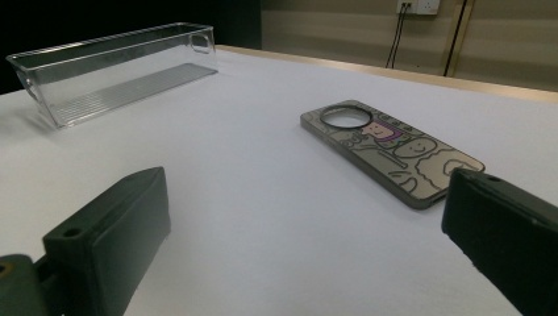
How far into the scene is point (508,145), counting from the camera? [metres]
0.26 metres
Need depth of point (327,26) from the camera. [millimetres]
1548 millimetres
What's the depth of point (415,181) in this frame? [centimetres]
21 centimetres
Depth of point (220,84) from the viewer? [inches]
17 inches
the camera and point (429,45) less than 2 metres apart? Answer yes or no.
yes
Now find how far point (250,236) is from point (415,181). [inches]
5 inches
